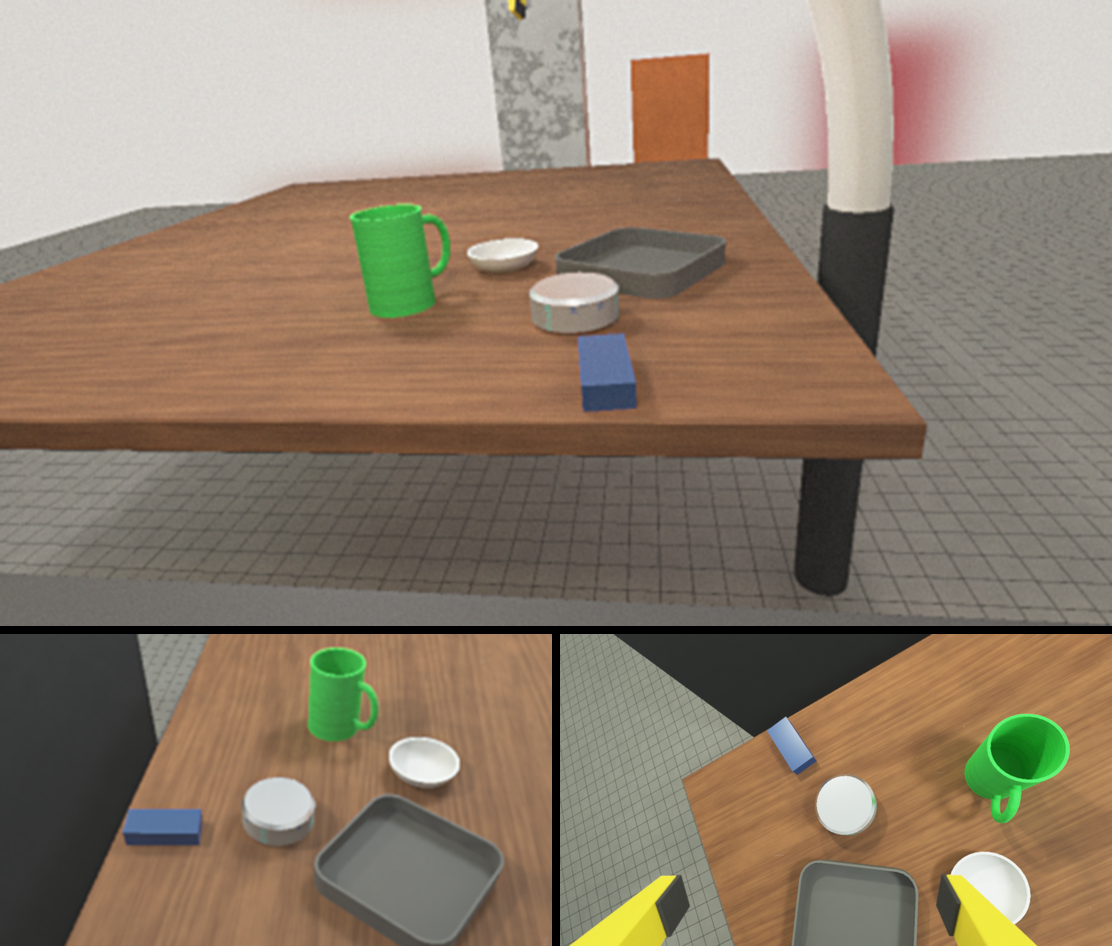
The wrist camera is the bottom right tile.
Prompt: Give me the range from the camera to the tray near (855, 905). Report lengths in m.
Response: 0.375 metres.

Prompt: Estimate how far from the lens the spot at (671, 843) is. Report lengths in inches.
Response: 48.1 inches.

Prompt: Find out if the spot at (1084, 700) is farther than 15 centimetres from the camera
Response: Yes.

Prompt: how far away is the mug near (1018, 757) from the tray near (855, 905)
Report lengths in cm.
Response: 29.4 centimetres.

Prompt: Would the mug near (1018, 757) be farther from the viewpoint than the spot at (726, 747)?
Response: No.

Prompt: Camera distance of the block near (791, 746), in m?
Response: 0.426 metres.

